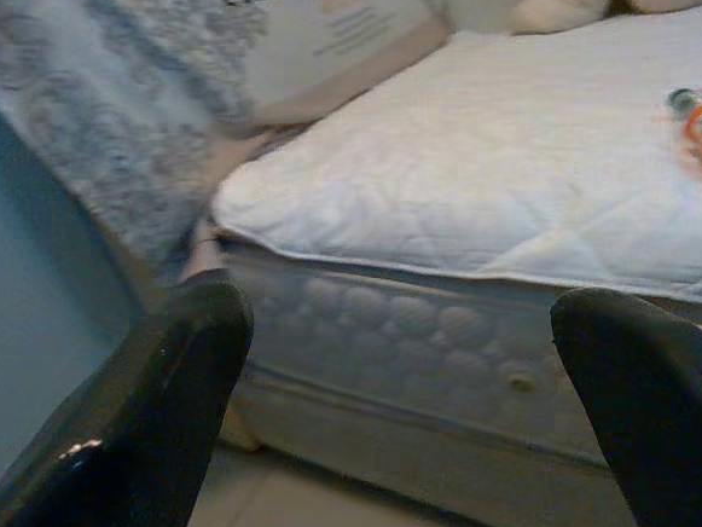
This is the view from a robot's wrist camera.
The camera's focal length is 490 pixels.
[INFO] the spot at [543, 274] depth (cm): 50.6
[INFO] the spot at [337, 137] observed depth (cm): 87.9
[INFO] the spot at [642, 115] observed depth (cm): 66.4
